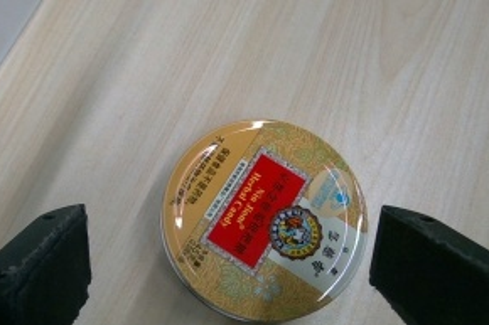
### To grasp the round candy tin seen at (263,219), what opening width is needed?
About 6.9 centimeters across.

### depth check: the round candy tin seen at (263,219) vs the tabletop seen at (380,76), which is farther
Probably the tabletop.

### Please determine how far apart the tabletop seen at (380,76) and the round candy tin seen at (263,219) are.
The distance is about 10.0 centimeters.

